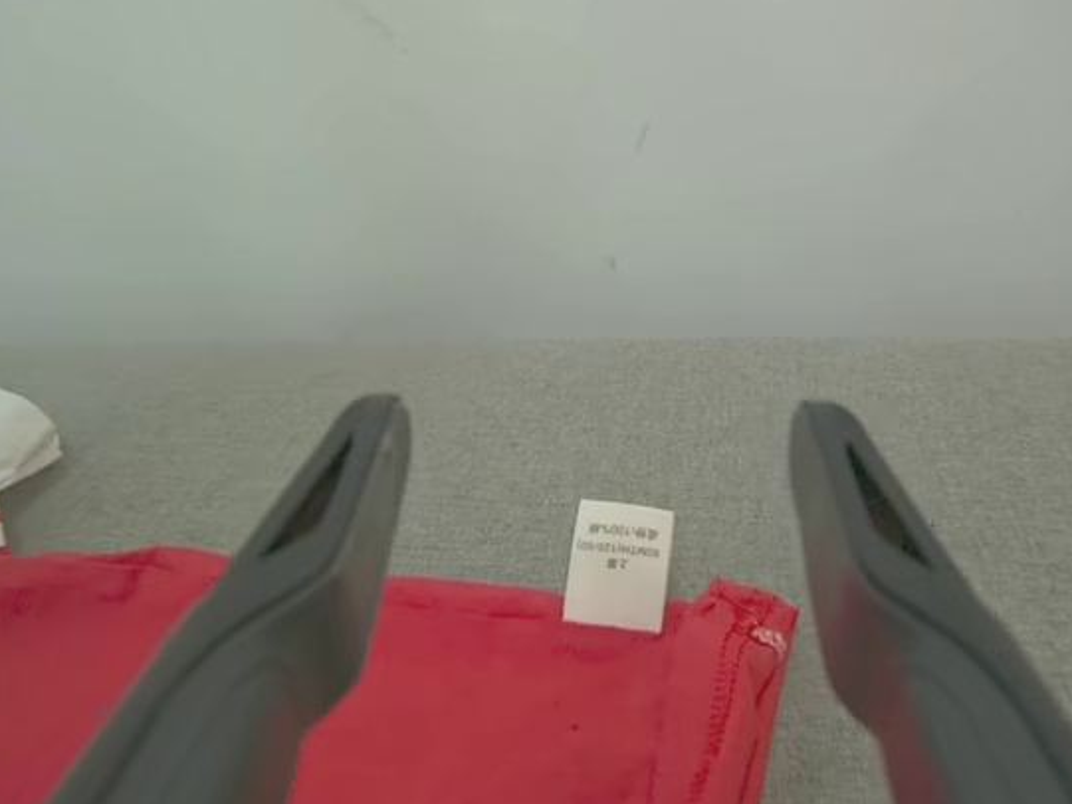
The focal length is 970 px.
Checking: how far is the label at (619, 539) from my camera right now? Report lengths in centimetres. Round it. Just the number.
25
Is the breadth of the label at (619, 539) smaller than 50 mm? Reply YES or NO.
YES
